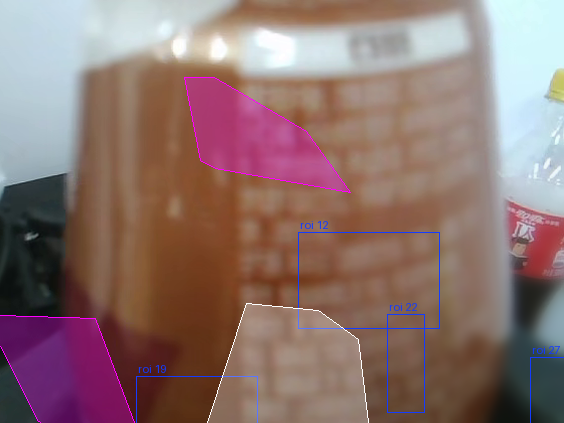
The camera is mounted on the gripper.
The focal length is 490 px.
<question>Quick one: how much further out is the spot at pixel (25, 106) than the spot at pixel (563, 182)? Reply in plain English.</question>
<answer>20.7 centimetres.</answer>
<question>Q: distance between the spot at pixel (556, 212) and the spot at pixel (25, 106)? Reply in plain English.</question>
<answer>50.0 centimetres</answer>
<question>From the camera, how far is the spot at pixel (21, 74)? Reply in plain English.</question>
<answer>Around 50.6 centimetres.</answer>
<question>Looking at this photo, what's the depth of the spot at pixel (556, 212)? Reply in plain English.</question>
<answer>Depth: 30.9 centimetres.</answer>
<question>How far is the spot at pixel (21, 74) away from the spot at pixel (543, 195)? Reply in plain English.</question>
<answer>It's about 48.8 centimetres.</answer>
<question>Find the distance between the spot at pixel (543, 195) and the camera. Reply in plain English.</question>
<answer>Around 31.1 centimetres.</answer>
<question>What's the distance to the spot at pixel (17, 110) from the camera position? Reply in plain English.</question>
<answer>Approximately 52.3 centimetres.</answer>
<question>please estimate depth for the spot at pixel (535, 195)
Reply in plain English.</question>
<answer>It's roughly 31.2 centimetres from the lens.</answer>
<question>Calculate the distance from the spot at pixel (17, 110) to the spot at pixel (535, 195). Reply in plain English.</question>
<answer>About 49.4 centimetres apart.</answer>
